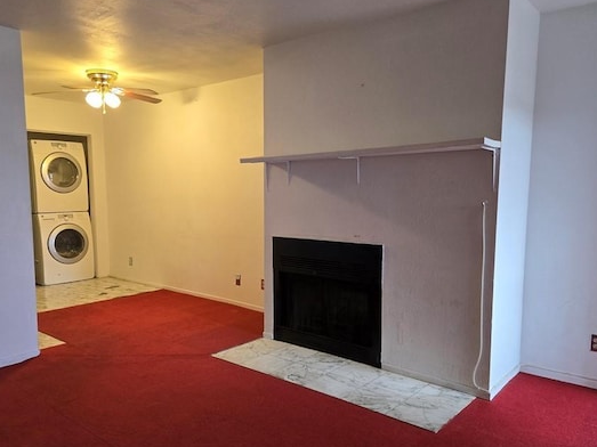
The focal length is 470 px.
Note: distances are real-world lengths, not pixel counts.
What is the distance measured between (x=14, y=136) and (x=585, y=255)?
394 cm

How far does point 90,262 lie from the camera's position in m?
6.44

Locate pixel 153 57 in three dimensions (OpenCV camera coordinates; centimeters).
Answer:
(-123, -140, 398)

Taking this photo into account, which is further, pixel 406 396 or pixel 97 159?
pixel 97 159

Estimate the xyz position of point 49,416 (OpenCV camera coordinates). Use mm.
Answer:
(-1395, 1084, 2572)

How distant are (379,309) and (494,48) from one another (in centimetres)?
178

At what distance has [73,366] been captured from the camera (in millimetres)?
3297

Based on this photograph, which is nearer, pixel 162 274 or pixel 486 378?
pixel 486 378

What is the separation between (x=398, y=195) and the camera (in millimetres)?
3140

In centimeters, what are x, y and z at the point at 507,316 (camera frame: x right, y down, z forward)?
(133, 59, 303)

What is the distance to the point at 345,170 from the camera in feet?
11.1

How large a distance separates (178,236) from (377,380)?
331 cm

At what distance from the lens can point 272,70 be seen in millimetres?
3775

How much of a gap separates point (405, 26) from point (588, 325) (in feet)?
7.34

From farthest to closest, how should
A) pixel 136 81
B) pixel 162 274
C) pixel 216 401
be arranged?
1. pixel 162 274
2. pixel 136 81
3. pixel 216 401

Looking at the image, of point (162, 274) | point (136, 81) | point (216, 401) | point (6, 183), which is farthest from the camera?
point (162, 274)

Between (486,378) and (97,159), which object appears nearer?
(486,378)

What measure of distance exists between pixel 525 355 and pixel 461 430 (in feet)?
3.54

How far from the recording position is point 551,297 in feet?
10.4

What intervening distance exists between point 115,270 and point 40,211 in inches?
49.1

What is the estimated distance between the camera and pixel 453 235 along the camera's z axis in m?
2.93

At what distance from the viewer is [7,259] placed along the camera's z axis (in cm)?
333

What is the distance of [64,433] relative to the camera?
2.39m
